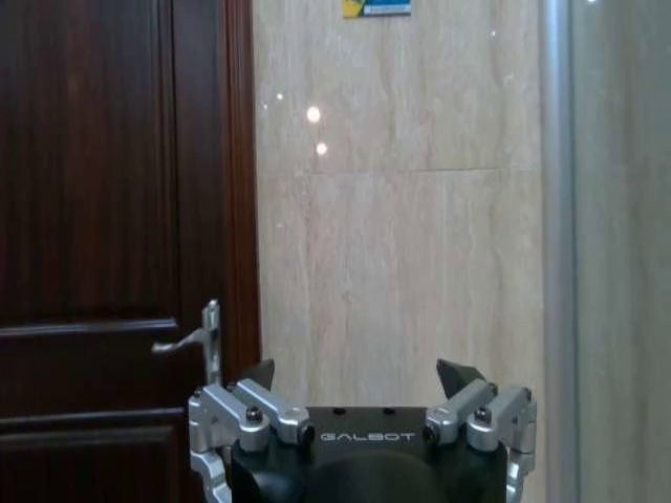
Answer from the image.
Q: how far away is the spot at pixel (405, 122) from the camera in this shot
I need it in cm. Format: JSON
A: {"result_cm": 58.9}
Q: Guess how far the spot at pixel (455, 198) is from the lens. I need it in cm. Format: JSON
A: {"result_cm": 59.2}
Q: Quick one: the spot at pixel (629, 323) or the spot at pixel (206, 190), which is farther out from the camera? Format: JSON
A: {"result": "spot at pixel (206, 190)"}
